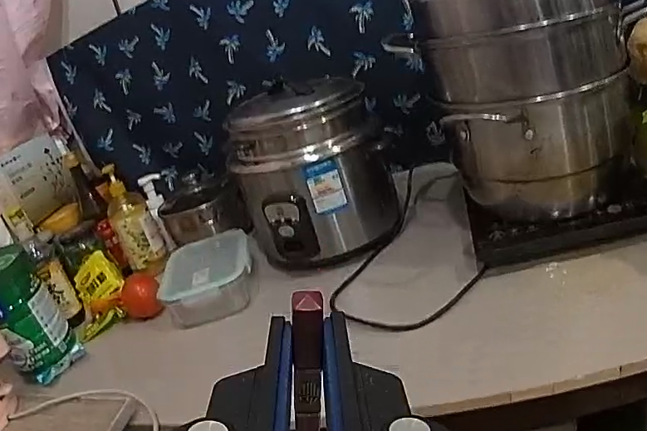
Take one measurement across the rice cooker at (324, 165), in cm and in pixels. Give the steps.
Physical span ~ 22.9 cm
Edges: (243, 197), (382, 143)
Span in pixels = sqrt((382 - 243)**2 + (197 - 143)**2) = 149 px
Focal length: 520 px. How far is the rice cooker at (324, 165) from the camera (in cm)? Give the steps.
Depth = focal length * physical span / span in pixels = 520 * 22.9 / 149 = 79.9 cm
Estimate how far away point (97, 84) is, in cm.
108.1
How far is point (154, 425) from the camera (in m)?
0.565
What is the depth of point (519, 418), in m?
0.525
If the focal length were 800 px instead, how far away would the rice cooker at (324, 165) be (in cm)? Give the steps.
Depth = focal length * physical span / span in pixels = 800 * 22.9 / 149 = 123.0 cm
